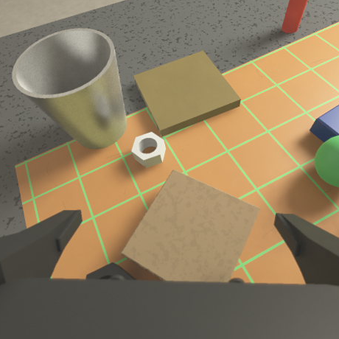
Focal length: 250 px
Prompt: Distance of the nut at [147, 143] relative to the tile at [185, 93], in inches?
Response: Around 2.6 inches, point to point.

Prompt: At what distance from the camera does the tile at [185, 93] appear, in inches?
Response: The tile at [185, 93] sits about 9.7 inches away.

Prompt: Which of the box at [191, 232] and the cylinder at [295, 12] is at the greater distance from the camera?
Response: Farther: the cylinder

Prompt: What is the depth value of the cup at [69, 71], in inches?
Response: It's about 8.8 inches away.

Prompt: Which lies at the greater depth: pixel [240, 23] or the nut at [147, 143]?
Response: Pixel [240, 23].

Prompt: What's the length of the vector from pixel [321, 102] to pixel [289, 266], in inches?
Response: 6.2 inches

